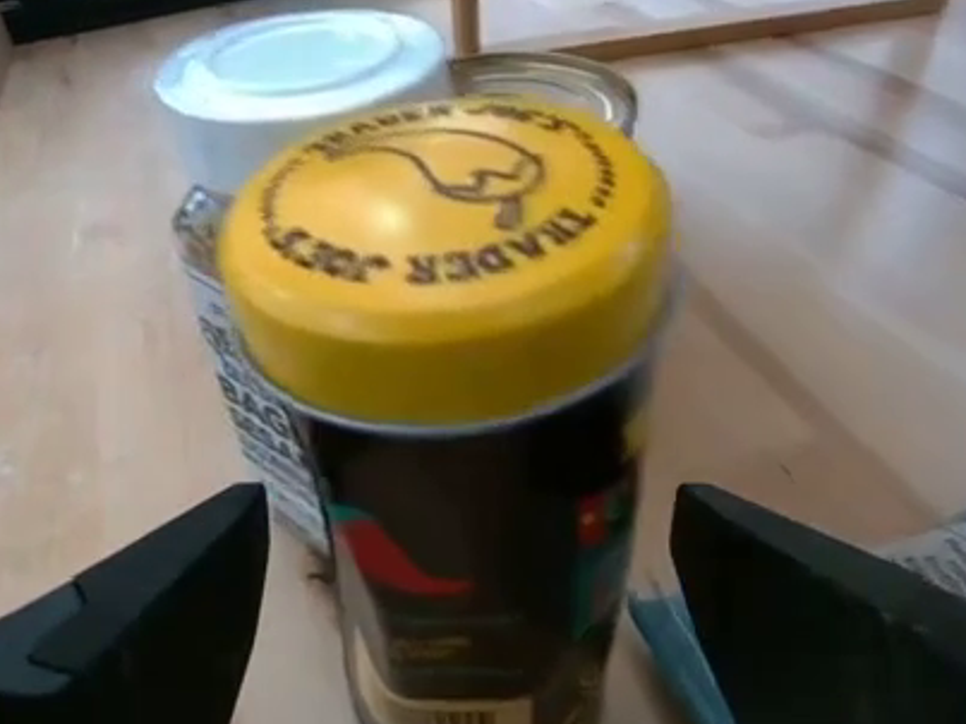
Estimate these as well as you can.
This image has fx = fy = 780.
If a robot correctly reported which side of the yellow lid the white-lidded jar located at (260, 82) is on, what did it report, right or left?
left
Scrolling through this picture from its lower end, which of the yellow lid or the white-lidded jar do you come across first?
the yellow lid
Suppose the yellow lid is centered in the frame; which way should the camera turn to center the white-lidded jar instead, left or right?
left
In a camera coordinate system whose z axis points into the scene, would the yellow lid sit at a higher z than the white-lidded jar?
no
